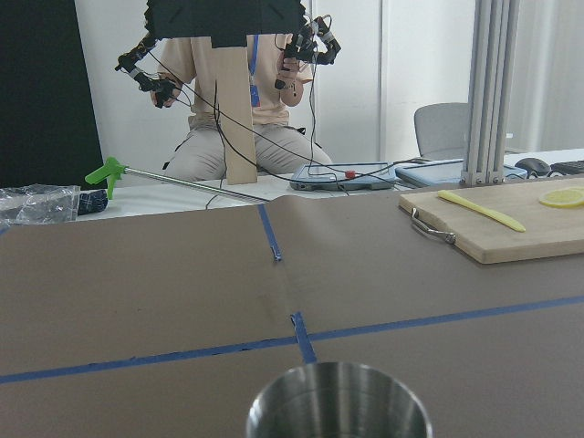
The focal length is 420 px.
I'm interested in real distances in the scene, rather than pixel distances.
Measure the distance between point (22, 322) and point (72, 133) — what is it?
2.185 m

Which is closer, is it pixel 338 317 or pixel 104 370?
pixel 104 370

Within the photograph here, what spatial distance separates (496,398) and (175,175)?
132.8 centimetres

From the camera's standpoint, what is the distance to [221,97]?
4.051 ft

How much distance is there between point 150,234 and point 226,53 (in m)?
0.776

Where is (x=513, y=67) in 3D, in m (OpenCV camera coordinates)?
(0.361, -0.251, 0.693)

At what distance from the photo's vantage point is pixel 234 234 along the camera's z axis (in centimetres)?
58.7

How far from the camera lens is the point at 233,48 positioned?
1.201 metres

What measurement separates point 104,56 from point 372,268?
2.320 metres

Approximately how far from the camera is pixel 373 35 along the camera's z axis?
2540mm

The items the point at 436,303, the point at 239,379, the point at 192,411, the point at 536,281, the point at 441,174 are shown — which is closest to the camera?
the point at 192,411

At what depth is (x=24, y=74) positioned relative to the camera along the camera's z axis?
84.87 inches

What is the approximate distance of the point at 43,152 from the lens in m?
2.276

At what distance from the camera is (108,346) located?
350 mm

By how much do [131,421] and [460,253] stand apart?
377 millimetres

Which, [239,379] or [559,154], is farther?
[559,154]

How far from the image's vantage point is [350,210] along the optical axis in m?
0.661

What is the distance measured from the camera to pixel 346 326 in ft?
1.176

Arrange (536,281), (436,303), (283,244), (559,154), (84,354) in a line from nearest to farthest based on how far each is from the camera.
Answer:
(84,354) → (436,303) → (536,281) → (283,244) → (559,154)

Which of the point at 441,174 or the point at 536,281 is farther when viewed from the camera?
the point at 441,174

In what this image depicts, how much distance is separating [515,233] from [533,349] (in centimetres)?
21.0

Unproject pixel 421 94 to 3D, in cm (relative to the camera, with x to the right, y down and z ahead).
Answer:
(82.0, -81.0, 270.6)

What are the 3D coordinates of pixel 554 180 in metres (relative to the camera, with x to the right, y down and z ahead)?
(0.470, -0.074, 0.760)
